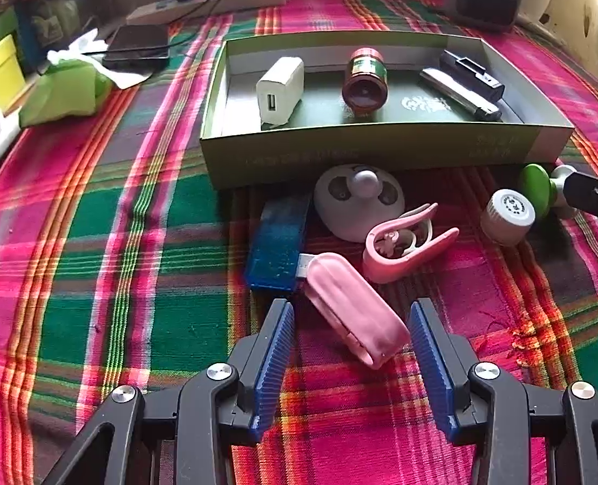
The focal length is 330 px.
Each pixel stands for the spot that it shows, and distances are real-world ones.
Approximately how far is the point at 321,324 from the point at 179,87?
24.0 cm

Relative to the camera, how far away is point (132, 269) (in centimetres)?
15.7

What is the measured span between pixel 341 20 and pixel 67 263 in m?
0.388

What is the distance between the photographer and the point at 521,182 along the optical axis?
0.158 m

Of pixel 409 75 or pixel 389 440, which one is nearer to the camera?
pixel 389 440

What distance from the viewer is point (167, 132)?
8.68 inches

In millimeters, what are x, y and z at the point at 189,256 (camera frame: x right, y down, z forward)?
(-55, 8, 160)

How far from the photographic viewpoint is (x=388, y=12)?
37.5 cm

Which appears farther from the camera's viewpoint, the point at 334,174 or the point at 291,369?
the point at 334,174

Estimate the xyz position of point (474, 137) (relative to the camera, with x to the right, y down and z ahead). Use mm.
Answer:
(98, -59, 162)

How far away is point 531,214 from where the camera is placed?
5.50 inches

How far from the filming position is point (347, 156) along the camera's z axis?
167mm

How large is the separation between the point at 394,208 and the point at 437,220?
30 mm

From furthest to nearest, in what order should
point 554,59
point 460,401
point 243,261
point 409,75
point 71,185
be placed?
point 554,59, point 409,75, point 71,185, point 243,261, point 460,401

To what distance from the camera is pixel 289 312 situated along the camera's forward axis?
0.113 m

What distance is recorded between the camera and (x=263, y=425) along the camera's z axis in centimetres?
7.3

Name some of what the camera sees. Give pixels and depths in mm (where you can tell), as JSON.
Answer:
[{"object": "white cap", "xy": [507, 214], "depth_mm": 140}, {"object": "phone", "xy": [137, 42]}, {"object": "blue USB stick", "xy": [278, 244], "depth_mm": 144}, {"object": "white round gadget", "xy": [359, 201], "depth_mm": 151}, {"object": "power strip", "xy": [210, 4], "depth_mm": 383}, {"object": "green box", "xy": [383, 150], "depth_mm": 167}]

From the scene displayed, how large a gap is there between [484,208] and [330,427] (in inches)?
5.58
